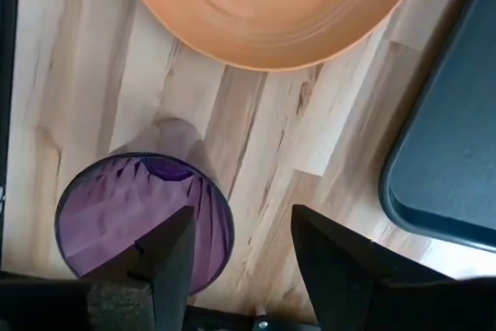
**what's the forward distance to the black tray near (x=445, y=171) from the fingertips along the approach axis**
Looks like 208 mm.

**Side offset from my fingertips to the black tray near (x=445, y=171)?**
My estimate is 239 mm right.

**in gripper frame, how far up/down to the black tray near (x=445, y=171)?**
You'd move 64 mm down.

